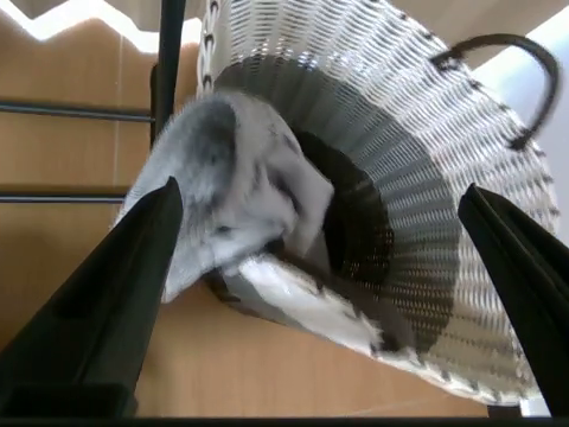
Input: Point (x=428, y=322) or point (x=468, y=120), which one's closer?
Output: Point (x=468, y=120).
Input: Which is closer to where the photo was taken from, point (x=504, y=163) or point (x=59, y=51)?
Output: Point (x=504, y=163).
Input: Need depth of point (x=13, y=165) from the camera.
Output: 0.596 m.
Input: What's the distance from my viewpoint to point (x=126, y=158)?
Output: 0.661 m.
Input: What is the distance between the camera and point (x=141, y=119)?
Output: 0.670 m.
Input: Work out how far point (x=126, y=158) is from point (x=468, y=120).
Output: 0.536 m.
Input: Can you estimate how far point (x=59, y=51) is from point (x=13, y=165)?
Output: 0.201 m.
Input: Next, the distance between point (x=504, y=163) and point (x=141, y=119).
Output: 0.568 m.
